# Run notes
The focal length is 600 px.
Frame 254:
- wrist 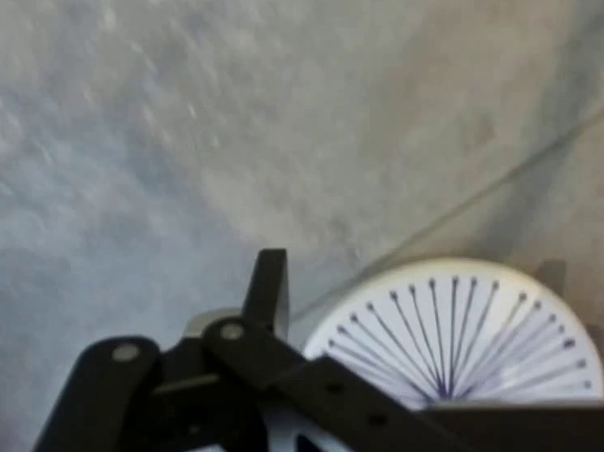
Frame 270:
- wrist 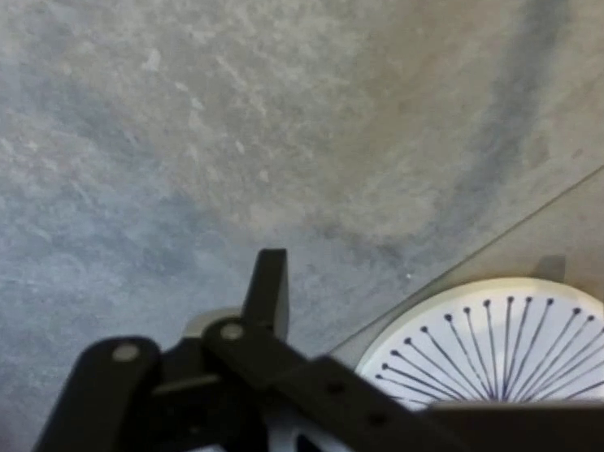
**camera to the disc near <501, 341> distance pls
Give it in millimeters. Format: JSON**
{"estimate_mm": 188}

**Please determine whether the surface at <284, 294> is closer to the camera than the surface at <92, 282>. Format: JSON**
{"estimate": true}

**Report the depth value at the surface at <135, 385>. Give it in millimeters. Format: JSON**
{"estimate_mm": 103}

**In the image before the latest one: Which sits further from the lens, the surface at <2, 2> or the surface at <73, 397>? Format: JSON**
{"estimate": "surface at <2, 2>"}

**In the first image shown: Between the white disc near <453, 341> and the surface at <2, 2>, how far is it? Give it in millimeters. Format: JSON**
{"estimate_mm": 163}

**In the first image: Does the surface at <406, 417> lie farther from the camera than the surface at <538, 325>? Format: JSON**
{"estimate": false}

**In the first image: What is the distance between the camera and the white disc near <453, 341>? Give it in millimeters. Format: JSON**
{"estimate_mm": 185}

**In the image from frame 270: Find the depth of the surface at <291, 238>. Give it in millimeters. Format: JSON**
{"estimate_mm": 180}

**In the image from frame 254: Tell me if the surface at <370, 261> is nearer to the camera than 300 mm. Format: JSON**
{"estimate": true}

